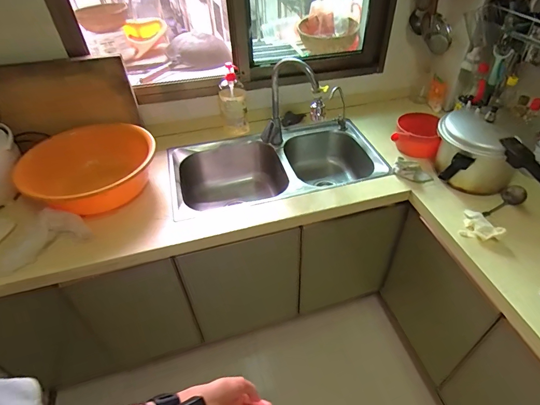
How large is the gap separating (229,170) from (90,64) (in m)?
0.570

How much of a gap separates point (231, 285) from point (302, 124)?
2.301 ft

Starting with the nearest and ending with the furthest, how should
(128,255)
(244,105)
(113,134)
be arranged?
(128,255), (113,134), (244,105)

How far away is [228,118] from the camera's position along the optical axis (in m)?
1.308

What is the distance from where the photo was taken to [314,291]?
1.567 meters

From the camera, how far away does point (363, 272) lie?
150.1cm

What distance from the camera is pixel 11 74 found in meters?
0.988

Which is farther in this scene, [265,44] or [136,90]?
[265,44]

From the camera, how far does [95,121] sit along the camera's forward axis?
1.195 meters

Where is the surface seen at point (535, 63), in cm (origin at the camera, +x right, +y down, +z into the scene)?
(85.7, -45.0, 103.1)

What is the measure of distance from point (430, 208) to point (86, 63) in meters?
1.125

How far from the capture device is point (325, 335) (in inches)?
71.29

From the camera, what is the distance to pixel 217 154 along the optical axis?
130.9 cm

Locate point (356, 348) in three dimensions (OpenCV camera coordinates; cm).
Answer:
(45.0, 75.4, 174.3)

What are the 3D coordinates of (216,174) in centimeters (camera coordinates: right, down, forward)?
(-20.9, -11.3, 135.7)

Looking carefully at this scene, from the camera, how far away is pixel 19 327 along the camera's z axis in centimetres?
129.7

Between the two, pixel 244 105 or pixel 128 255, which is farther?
pixel 244 105

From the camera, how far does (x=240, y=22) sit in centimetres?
120.4

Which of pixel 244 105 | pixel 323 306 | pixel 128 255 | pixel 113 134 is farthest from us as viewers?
pixel 323 306

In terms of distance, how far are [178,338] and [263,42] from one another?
140.7cm

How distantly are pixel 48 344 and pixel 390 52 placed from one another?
5.774 feet

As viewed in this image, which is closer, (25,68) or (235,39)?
(25,68)

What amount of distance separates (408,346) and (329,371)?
42.5 cm
